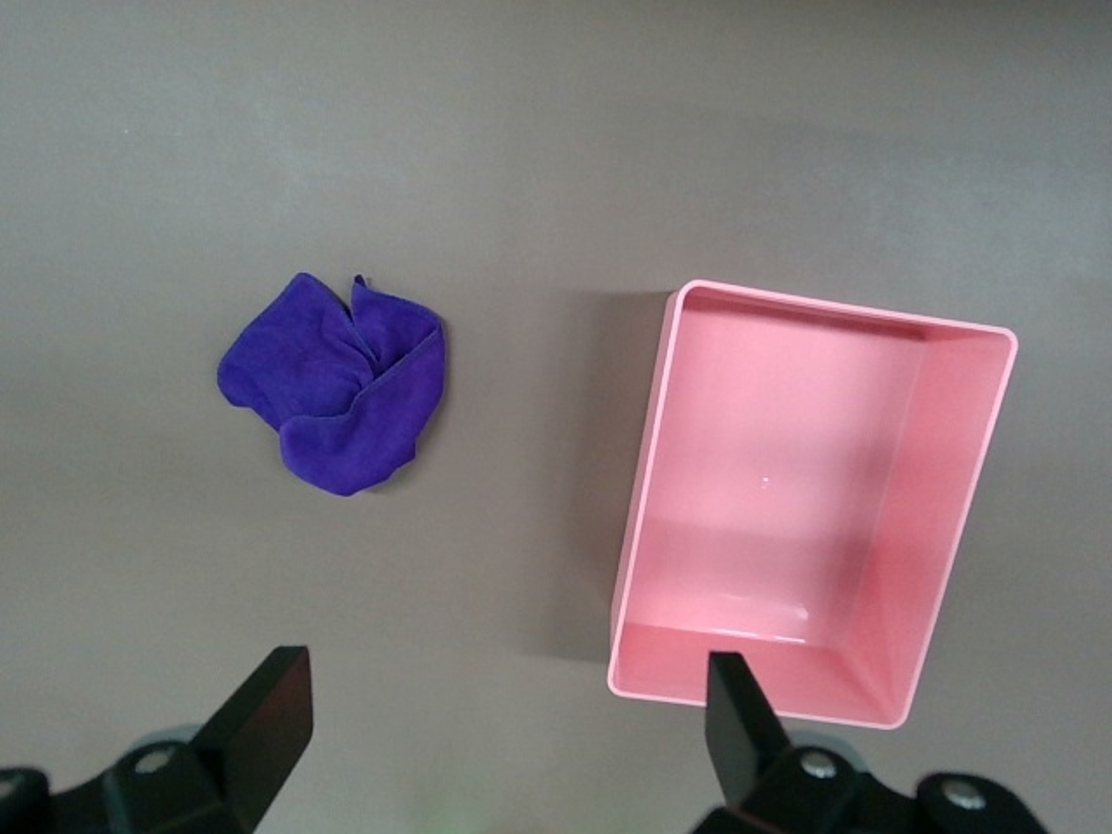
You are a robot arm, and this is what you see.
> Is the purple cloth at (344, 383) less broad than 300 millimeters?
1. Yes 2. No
1
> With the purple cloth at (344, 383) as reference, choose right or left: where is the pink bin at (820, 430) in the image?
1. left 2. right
2
